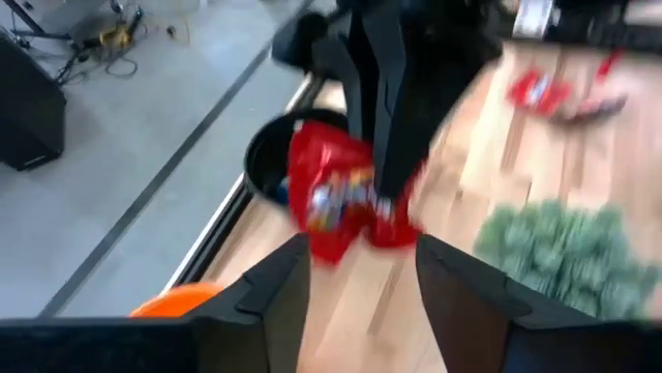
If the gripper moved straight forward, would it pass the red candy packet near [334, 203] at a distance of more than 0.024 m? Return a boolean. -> false
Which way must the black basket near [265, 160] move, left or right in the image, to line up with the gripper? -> right
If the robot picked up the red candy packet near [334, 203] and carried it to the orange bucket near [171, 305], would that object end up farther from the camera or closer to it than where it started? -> farther
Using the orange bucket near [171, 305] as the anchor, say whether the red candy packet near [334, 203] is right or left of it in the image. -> right
